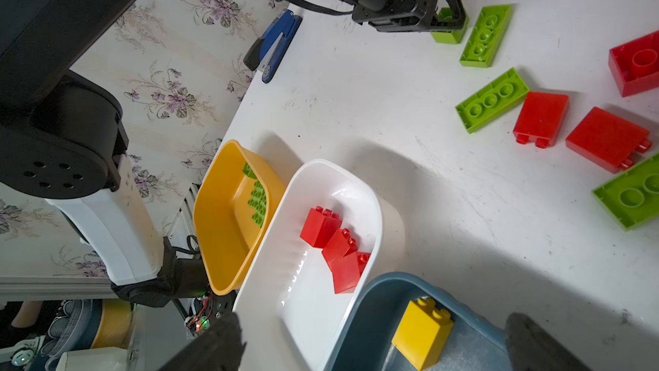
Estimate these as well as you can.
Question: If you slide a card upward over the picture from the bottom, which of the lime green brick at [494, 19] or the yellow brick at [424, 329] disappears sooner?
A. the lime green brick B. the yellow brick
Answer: B

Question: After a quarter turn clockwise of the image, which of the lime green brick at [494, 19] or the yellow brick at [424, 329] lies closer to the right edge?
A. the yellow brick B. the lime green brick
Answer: B

